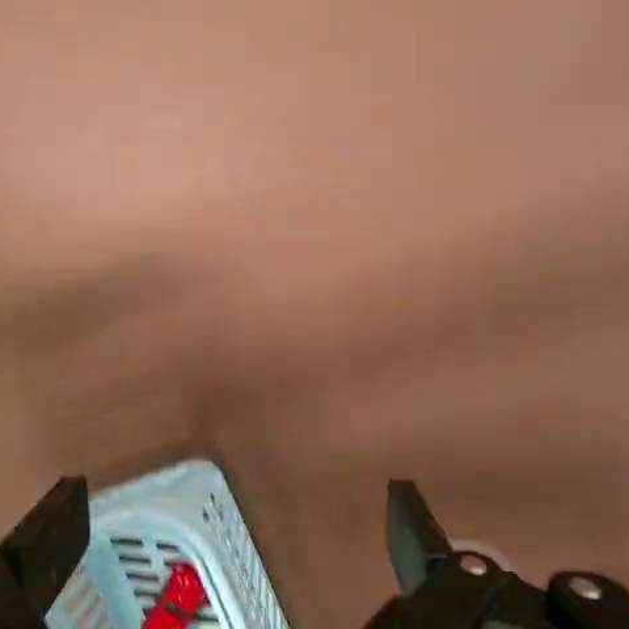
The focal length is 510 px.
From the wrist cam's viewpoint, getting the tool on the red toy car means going down.
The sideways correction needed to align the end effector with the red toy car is 8.5 cm left.
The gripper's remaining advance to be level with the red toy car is 32.8 cm.
